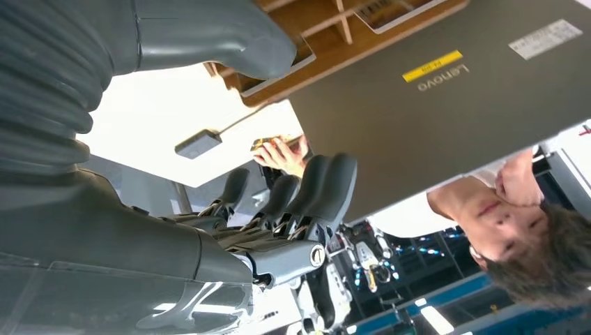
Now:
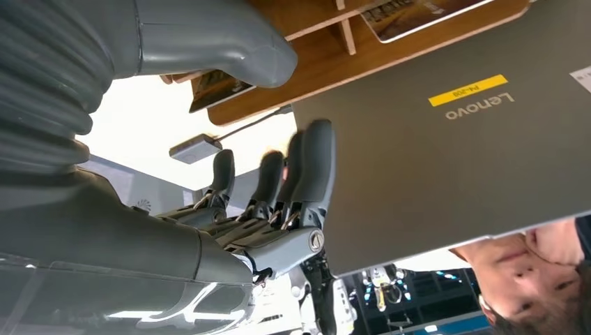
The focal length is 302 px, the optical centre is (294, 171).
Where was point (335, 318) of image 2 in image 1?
[332, 301]
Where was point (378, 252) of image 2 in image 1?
[379, 199]
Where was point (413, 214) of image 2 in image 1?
[402, 167]
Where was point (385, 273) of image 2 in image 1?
[373, 255]
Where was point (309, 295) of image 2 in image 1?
[305, 282]
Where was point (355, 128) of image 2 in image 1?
[345, 106]
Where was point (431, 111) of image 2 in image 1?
[405, 85]
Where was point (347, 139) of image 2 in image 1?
[340, 116]
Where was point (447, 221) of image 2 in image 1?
[429, 168]
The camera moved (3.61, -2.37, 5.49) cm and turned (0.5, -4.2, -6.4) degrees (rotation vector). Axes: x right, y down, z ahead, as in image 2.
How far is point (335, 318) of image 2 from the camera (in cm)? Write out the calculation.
In image 1: (332, 301)
Lens distortion: small
With the camera's turn undone = (332, 301) rotated by (-0.5, 4.2, 6.4) degrees = (340, 310)
Disparity in y = 310 − 318 = -8 px, too small to triangulate
Estimated depth ≈ 173.7 cm
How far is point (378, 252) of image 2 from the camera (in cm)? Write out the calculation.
In image 1: (379, 199)
Lens distortion: small
With the camera's turn undone = (379, 199) rotated by (-0.5, 4.2, 6.4) degrees = (400, 213)
Disparity in y = 213 − 252 = -39 px
Pixels from centre = 213 − 171 = 42 px
Depth = (focal length × move down − pixels from centre × move ahead) / disparity = (302 × (-2.37) − 42 × 5.49) / (-39) = (-715.74 − 230.58) / (-39) = -946.32 / (-39) = 24.3 cm
